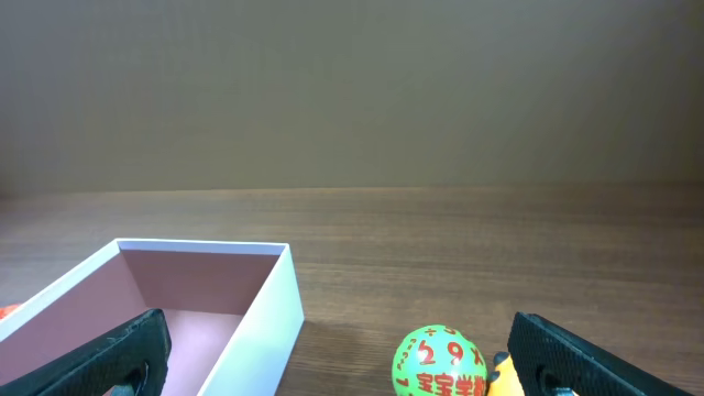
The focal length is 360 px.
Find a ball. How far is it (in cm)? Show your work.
Location: (439, 363)
Edge pixels: (393, 360), (484, 360)
Size in the image = 484 − 393 = 91 px
Physical size ≈ 6.1 cm
Depth = focal length × physical size ÷ size in the image = 360 × 6.1 ÷ 91 = 24.1 cm
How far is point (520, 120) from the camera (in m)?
0.55
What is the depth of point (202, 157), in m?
0.68
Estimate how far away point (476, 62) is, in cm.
52.5
